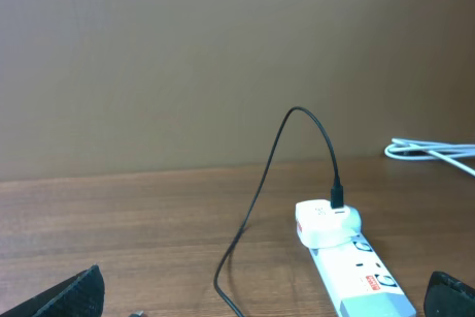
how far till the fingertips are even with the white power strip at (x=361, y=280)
Approximately 6.9 in.
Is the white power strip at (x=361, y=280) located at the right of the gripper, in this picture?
Yes.
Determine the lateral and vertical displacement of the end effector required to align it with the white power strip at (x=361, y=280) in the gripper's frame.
3.6 in right / 6.5 in down.
